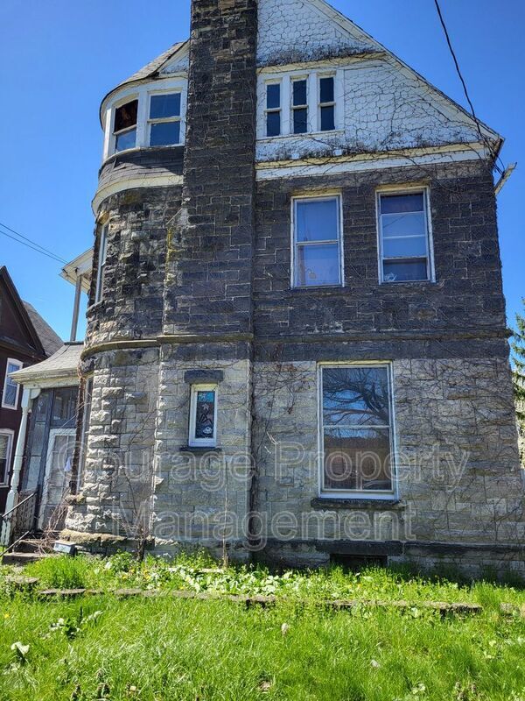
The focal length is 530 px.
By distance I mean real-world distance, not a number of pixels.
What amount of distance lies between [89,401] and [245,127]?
610cm

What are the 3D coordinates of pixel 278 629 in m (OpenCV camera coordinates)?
(0.15, 2.65, 5.06)

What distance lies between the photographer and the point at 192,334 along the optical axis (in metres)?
9.29

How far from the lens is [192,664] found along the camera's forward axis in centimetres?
414

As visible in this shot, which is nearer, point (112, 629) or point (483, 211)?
point (112, 629)

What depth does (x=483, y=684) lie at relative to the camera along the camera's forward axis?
4.20m

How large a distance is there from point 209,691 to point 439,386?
19.7 feet

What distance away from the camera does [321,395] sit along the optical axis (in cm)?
902

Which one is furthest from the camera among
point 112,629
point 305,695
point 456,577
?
point 456,577

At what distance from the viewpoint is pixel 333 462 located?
8.76 m

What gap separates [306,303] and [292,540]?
392 centimetres

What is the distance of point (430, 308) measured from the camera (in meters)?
8.86

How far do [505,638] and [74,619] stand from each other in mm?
4120

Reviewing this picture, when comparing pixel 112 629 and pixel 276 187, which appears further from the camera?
pixel 276 187

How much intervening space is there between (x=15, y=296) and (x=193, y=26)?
1701cm

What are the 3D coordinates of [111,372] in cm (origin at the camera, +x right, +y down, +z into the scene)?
(-278, 41, 981)

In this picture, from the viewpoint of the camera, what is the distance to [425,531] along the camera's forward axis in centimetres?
815

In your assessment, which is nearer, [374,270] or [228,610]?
[228,610]

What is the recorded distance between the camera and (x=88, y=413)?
10.6 m

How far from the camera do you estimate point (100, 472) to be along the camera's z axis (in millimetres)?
9375

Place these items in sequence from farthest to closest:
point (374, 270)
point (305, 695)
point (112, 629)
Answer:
point (374, 270) > point (112, 629) > point (305, 695)

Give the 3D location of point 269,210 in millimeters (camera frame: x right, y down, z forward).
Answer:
(137, -2570, 9805)

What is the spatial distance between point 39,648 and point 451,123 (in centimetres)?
972
